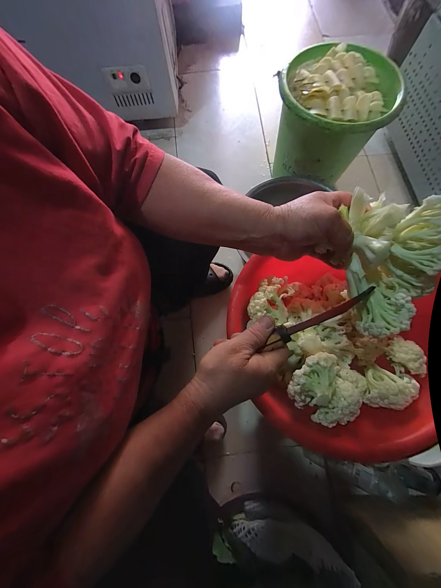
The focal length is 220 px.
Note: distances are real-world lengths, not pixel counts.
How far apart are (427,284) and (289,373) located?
24.2 cm

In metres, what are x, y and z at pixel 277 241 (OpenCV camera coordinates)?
(0.066, -0.061, 0.251)

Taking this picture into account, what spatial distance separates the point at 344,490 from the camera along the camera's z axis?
550mm

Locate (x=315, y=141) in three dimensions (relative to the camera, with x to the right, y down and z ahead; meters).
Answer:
(0.268, -0.428, 0.610)

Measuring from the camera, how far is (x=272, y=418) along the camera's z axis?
1.026ft

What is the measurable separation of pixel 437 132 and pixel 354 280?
32.31 inches

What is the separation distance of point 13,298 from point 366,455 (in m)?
0.420

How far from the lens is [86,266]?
0.615ft

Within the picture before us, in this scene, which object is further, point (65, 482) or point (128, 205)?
point (128, 205)

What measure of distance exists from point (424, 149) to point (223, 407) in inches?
41.02

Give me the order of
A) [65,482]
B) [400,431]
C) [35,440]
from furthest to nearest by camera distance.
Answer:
[400,431], [65,482], [35,440]

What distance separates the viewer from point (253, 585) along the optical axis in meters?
0.404

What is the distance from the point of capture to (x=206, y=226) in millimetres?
263

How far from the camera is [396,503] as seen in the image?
503 mm

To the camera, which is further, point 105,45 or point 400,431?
point 105,45

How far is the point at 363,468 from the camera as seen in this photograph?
532 mm

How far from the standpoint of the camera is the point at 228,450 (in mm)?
596

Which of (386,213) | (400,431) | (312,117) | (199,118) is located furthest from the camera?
(199,118)

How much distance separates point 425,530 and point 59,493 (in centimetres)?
66.4

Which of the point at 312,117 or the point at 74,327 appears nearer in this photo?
the point at 74,327

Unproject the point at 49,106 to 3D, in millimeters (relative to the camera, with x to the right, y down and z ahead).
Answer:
(-127, -138, 160)

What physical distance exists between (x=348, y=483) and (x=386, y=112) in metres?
0.949

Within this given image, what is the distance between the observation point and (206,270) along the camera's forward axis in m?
0.660
